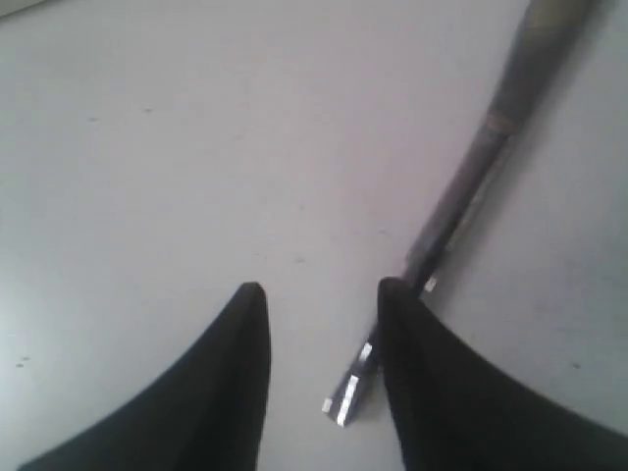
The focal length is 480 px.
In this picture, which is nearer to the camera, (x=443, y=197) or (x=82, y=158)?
(x=443, y=197)

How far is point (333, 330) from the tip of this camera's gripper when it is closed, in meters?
0.048

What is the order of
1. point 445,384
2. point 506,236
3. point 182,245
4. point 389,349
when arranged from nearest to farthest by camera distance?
point 445,384 < point 389,349 < point 506,236 < point 182,245

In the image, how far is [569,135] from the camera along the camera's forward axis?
15.3 cm

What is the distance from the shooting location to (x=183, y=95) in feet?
0.680

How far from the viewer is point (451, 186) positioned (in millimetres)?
161

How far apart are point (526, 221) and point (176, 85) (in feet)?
0.491

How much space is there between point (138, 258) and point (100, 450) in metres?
0.145

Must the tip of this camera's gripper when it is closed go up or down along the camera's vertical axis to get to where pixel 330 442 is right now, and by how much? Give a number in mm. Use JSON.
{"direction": "down", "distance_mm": 44}

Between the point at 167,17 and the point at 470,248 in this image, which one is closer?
the point at 470,248

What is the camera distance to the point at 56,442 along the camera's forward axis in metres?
0.197

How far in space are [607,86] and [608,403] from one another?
0.094 metres

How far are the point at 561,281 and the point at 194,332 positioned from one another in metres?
0.128

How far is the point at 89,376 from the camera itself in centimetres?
19.7

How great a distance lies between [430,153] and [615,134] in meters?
0.055

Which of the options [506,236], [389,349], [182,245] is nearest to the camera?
[389,349]

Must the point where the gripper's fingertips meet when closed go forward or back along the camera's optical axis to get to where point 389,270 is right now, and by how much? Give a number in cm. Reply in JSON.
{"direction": "forward", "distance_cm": 4.3}

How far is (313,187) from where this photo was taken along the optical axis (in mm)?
179

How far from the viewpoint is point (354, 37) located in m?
0.184

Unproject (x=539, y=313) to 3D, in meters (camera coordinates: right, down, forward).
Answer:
(0.068, 0.030, 0.146)

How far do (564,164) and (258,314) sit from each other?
10.6 centimetres

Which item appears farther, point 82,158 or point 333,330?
point 82,158

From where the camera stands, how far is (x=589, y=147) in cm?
15.0

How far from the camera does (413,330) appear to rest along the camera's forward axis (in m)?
0.091

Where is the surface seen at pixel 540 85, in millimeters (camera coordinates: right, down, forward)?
(73, -41, 158)

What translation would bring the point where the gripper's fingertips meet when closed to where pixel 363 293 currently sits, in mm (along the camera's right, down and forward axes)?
(18, -4, 45)

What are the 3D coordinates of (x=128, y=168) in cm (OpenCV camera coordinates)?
(-8.0, -1.9, 21.0)
